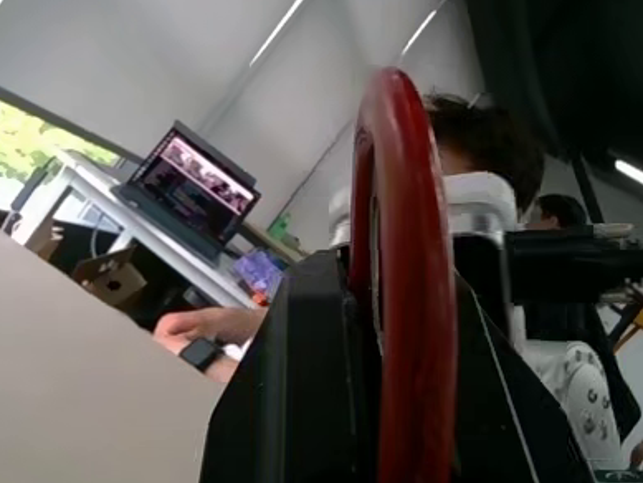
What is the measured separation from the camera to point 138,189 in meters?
1.459

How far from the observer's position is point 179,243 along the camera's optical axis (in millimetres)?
1330

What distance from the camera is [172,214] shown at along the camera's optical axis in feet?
4.892

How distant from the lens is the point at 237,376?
7.3 cm

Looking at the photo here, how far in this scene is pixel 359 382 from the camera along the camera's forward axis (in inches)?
2.63

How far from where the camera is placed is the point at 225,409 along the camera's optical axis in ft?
0.226

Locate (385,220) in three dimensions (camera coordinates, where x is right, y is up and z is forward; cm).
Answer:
(0.6, 0.2, 6.1)

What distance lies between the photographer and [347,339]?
7.1 cm

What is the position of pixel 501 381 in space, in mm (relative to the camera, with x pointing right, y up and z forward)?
(19, -14, 67)

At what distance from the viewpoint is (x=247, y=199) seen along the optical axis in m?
1.544

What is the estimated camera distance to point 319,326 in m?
0.072
